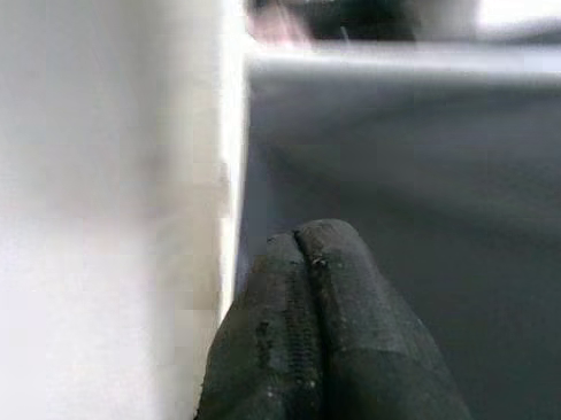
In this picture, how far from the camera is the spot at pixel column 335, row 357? Along the camera's viewing axis, the spot at pixel column 335, row 357 is 2.5 in out.
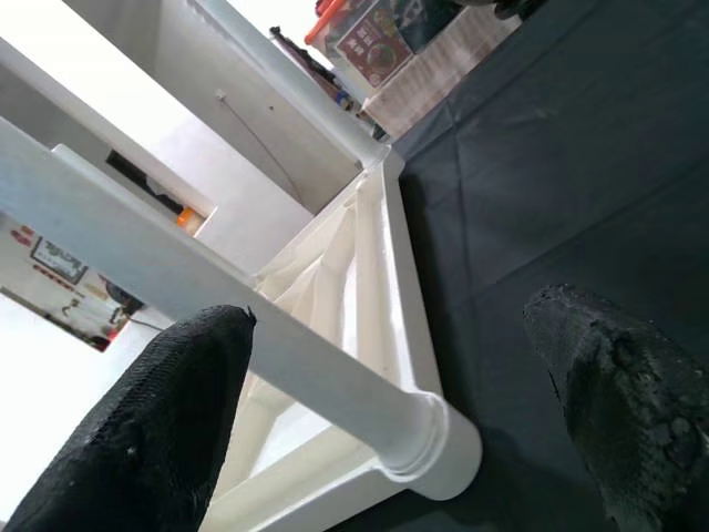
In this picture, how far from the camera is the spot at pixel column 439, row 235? Along the camera's viewing axis, the spot at pixel column 439, row 235 is 18.0 in out.
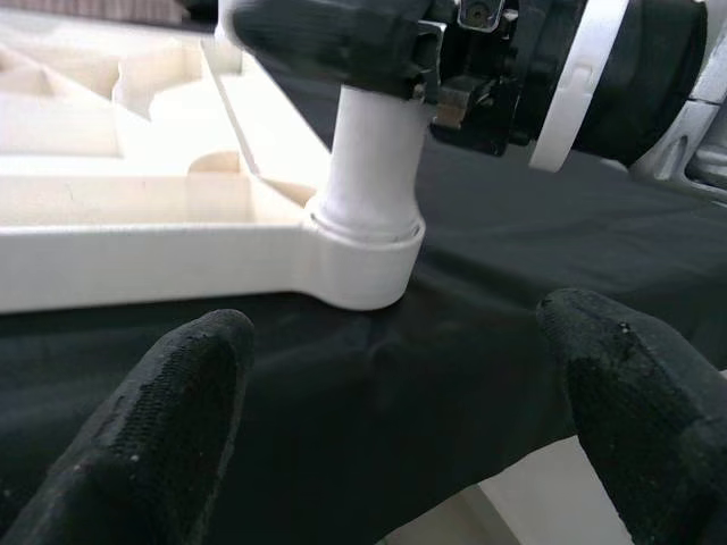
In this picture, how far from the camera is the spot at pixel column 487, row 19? Along the camera's viewing axis, the spot at pixel column 487, row 19 is 4.5 in out.
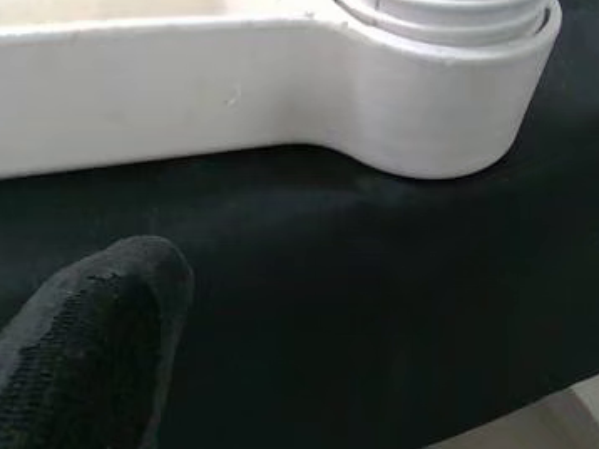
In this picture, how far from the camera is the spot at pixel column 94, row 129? Along the camera's viewing axis, the spot at pixel column 94, row 129 is 7.2 in out.
